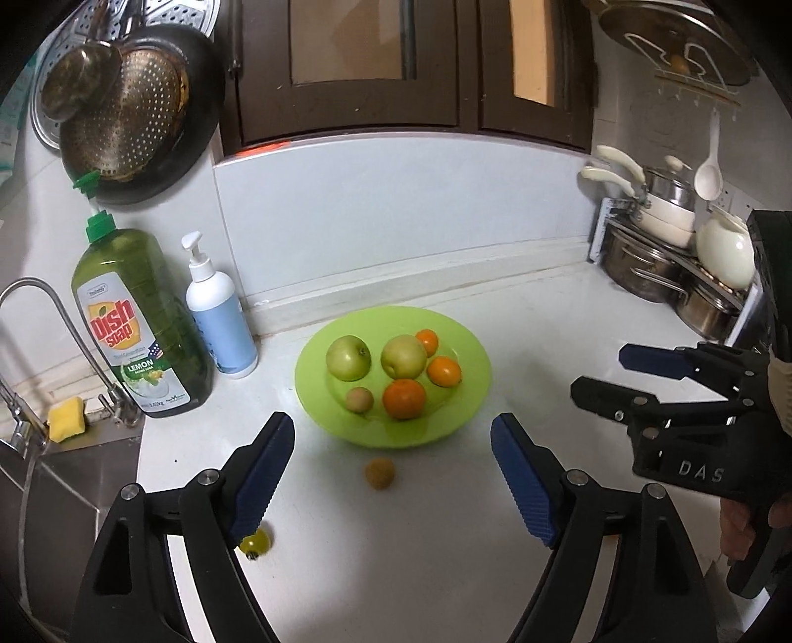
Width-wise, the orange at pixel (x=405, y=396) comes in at 42 mm.
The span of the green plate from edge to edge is 218 mm.
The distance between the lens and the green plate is 301 mm.
